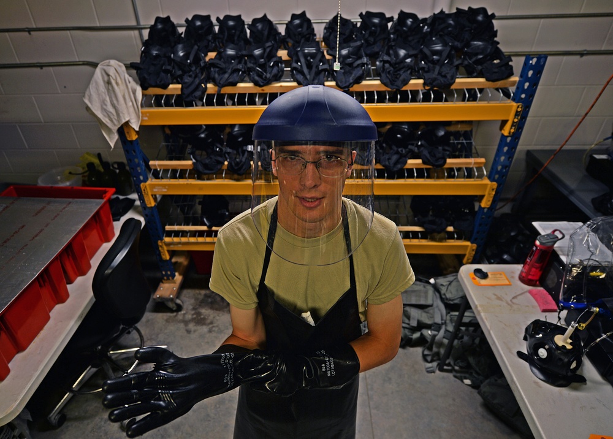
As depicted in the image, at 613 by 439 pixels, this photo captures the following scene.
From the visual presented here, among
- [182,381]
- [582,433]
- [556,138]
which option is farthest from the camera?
[556,138]

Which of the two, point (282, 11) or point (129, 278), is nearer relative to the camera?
point (129, 278)

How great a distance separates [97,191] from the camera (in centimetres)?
239

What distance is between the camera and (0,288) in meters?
1.56

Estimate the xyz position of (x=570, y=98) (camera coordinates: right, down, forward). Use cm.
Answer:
(206, -95, 285)

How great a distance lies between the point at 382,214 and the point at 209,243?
175cm

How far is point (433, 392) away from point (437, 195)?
1355mm

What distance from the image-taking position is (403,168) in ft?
7.65

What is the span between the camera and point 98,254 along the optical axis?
2260mm

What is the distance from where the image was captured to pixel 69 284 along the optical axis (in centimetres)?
204

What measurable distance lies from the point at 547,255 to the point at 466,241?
892 millimetres

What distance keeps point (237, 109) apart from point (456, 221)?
170cm

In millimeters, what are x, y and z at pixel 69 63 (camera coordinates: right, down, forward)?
(-1765, -1162, 2715)

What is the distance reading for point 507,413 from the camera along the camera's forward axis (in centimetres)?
211

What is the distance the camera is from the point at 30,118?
2.98 metres

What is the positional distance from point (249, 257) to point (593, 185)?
8.55 ft

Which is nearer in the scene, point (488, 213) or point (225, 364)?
point (225, 364)

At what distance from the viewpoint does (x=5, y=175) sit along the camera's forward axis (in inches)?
130

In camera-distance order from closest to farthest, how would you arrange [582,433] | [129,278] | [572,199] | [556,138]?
[582,433] → [129,278] → [572,199] → [556,138]

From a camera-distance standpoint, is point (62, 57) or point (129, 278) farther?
point (62, 57)

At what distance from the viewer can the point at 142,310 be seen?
7.13ft

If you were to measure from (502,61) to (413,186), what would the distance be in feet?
2.76

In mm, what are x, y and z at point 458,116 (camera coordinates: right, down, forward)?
(871, -589, 2092)
